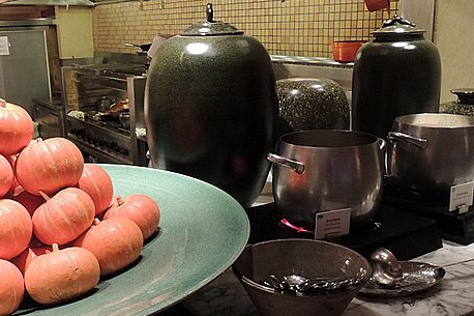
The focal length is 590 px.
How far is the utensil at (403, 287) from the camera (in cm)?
114.3
